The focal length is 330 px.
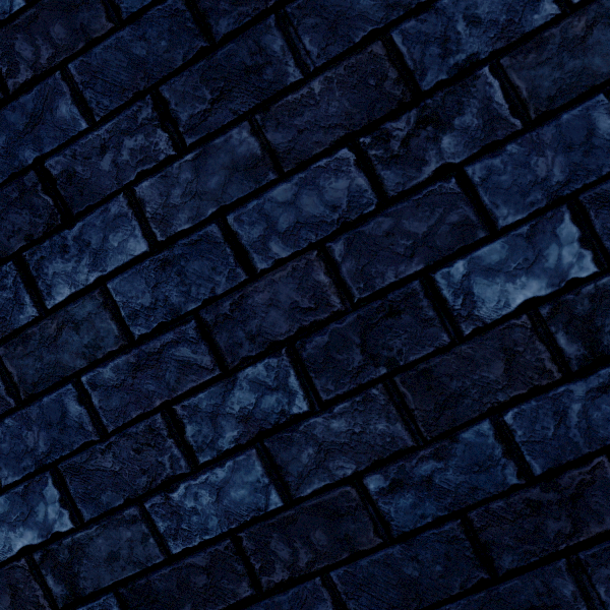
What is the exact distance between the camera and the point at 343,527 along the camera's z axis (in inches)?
32.6

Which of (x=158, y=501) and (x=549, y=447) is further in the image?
(x=158, y=501)

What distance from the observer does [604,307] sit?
0.75 m

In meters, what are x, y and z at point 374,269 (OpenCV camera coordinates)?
(0.17, -0.09, 0.80)

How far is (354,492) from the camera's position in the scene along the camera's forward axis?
0.82 m

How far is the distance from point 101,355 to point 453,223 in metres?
0.98

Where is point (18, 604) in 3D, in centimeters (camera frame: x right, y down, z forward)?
(-82, 86, 93)

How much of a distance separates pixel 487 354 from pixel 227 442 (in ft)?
2.27

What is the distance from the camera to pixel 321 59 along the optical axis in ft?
2.63

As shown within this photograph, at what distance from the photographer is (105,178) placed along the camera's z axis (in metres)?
0.87

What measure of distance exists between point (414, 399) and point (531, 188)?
0.57 metres

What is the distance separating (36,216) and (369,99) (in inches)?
36.9

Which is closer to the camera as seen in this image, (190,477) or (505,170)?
(505,170)

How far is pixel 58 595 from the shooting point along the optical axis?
92cm

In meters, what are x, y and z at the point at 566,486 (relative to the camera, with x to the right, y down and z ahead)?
(0.62, 0.43, 0.77)

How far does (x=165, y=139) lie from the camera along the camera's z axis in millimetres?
850

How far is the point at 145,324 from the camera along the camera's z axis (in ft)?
2.85

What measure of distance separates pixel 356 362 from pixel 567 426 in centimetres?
51

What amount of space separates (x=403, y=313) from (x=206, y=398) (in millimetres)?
550

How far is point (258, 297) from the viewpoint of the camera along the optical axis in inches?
32.9

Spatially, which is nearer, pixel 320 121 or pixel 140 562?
pixel 320 121
